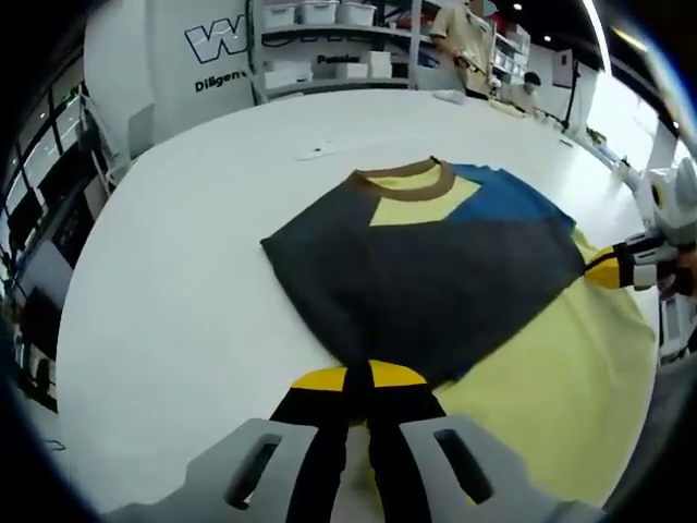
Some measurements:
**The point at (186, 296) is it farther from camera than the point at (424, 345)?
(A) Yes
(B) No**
A

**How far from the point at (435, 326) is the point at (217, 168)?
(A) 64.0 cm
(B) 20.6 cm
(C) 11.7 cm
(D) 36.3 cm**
D

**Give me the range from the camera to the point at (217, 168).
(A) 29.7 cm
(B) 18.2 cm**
A

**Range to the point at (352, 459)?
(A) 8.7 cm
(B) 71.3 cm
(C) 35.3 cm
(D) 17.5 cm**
A

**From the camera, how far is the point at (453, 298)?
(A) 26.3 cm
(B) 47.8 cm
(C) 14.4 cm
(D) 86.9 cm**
C

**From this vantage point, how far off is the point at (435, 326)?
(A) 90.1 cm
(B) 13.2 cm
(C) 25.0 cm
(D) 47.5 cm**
B

